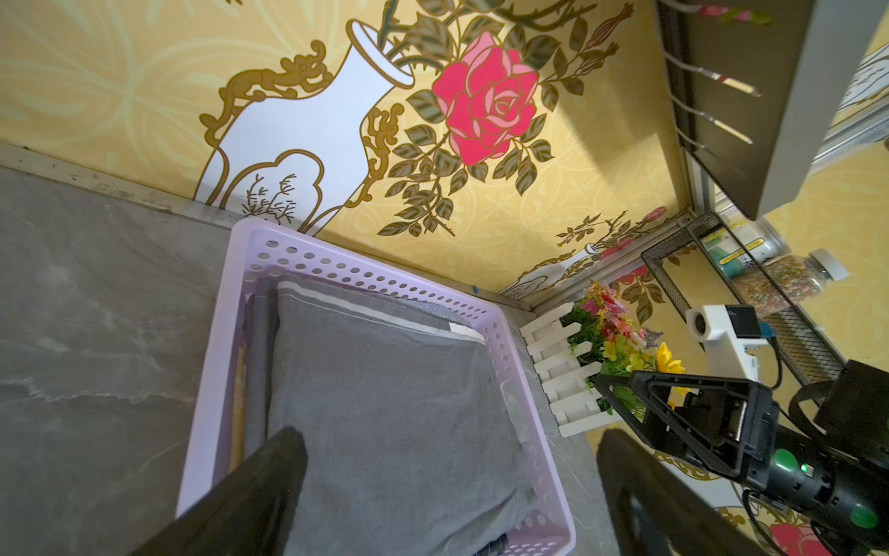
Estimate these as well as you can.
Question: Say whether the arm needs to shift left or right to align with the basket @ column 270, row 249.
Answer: left

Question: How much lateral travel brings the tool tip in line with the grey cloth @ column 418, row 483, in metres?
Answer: 0.022 meters to the left

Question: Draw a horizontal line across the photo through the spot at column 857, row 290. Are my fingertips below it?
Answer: yes

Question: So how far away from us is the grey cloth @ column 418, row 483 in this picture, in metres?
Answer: 0.244 meters

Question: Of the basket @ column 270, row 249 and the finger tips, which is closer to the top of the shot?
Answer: the basket @ column 270, row 249

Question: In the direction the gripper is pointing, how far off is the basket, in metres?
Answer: 0.163 meters

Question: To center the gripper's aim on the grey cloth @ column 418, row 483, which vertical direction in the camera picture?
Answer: down

